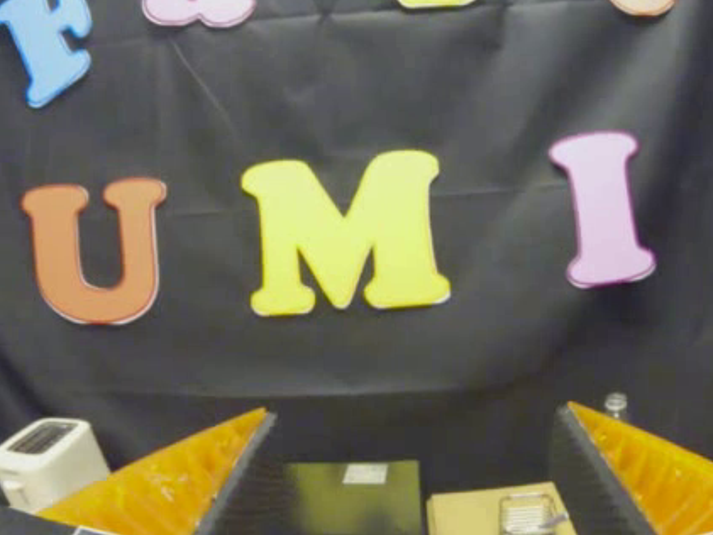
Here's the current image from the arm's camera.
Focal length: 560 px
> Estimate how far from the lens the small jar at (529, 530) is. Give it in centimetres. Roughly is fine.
61 centimetres
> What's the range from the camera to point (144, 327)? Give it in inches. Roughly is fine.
37 inches
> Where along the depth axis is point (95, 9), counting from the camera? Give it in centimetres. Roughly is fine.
88 centimetres
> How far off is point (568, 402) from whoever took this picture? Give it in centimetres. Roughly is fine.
91 centimetres
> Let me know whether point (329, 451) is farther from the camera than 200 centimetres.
No
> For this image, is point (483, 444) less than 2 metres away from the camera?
Yes
